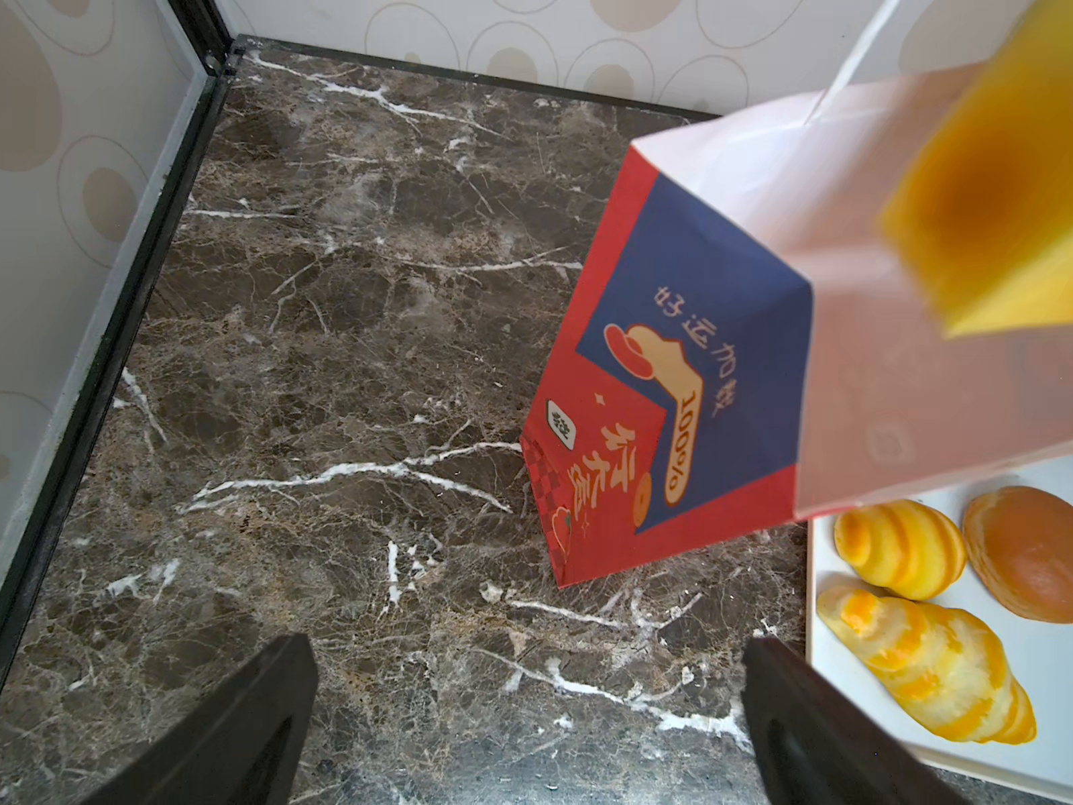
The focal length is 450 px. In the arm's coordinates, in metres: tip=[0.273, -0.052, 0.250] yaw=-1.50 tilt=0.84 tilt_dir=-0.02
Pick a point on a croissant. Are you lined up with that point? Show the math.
Croissant: at (932, 652)
Going straight down, the gripper lands at: (492, 605)
Gap right in the picture ≈ 0.301 m
Gap up in the picture ≈ -0.028 m
Picture right, in the arm's axes = (cos(yaw), sin(yaw)) = (cos(-1.50), sin(-1.50)) = (0.071, -0.997)
Picture up, in the arm's axes = (-sin(yaw), cos(yaw)) = (0.997, 0.071)
Move = gap right * picture right + gap up * picture up = 0.301 * (0.071, -0.997) + (-0.028) * (0.997, 0.071) = (-0.007, -0.302) m
New position = tip + move = (0.273, -0.052) + (-0.007, -0.302) = (0.266, -0.354) m
Distance to move = sqrt((-0.007)^2 + (-0.302)^2) = 0.302 m
Lined up (within 0.02 m)? 0.302 >= 0.02, so no
